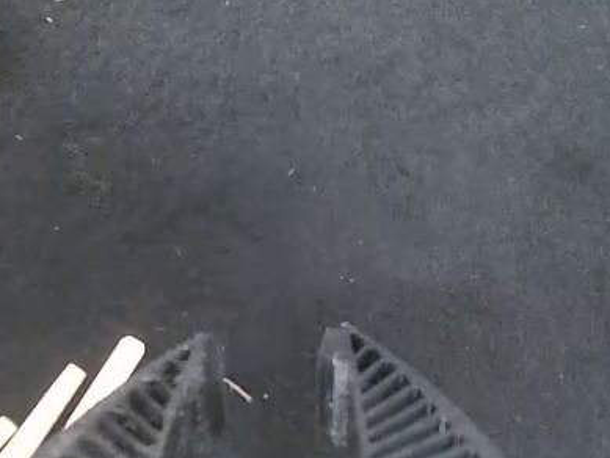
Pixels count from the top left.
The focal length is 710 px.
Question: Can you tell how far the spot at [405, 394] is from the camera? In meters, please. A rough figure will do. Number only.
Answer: 0.11

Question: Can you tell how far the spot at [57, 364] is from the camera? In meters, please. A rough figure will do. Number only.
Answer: 0.15

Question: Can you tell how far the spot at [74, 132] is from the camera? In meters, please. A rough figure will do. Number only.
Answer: 0.17

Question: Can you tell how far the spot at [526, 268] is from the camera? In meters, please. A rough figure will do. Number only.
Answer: 0.16

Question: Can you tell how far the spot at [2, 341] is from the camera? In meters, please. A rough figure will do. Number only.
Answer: 0.15

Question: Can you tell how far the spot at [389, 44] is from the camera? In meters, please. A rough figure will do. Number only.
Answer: 0.18

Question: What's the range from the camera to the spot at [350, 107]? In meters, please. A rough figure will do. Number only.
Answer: 0.17

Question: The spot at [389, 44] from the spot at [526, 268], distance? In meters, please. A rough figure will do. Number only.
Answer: 0.06

